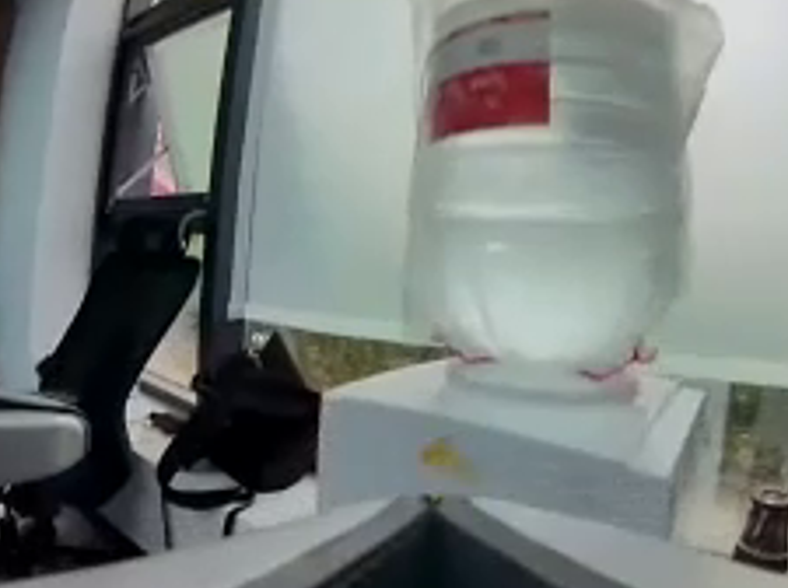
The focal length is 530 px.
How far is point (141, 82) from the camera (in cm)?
204.3
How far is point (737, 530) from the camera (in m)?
0.799
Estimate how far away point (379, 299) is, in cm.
125.6
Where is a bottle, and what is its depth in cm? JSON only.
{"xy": [541, 138], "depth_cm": 38.9}
